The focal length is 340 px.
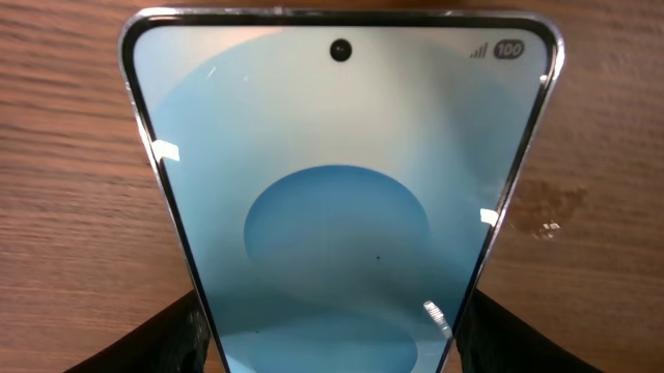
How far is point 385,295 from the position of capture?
8.2 centimetres

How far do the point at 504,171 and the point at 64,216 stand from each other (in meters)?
0.109

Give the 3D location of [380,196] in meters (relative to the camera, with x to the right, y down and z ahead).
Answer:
(0.010, 0.002, 0.068)

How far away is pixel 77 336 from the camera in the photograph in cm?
11.5

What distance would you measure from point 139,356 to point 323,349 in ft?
0.160

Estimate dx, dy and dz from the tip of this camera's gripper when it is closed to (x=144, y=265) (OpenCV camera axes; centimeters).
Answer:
(-5.5, -1.1, 0.4)

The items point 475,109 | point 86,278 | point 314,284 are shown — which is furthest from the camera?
point 86,278

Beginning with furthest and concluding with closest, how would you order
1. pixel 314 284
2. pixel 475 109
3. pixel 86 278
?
pixel 86 278 > pixel 314 284 > pixel 475 109

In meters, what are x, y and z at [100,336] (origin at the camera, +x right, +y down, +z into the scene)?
(-0.081, 0.052, 0.116)

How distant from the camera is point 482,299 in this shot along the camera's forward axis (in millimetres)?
82

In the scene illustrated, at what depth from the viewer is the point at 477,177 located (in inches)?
2.62

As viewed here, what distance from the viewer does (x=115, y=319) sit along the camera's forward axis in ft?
0.365

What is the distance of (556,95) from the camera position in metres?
0.074

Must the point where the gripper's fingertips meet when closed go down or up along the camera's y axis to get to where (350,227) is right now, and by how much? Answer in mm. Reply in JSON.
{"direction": "up", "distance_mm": 25}

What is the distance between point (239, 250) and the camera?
0.246 ft

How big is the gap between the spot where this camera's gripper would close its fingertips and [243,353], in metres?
0.028

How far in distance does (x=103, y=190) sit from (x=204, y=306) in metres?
0.039

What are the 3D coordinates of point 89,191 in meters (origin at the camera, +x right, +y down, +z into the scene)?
(-0.062, 0.001, 0.085)

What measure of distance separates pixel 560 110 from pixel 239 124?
70 mm

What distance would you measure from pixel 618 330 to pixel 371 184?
0.382ft

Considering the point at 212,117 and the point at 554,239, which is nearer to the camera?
the point at 212,117

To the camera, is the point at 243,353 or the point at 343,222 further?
the point at 243,353

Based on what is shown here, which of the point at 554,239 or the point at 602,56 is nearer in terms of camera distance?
the point at 602,56

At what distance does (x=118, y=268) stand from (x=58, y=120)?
0.152 ft

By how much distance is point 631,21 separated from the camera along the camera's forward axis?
66 millimetres

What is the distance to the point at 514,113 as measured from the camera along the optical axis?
60 millimetres

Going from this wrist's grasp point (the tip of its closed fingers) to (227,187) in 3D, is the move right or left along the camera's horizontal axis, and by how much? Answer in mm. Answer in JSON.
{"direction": "left", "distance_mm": 20}
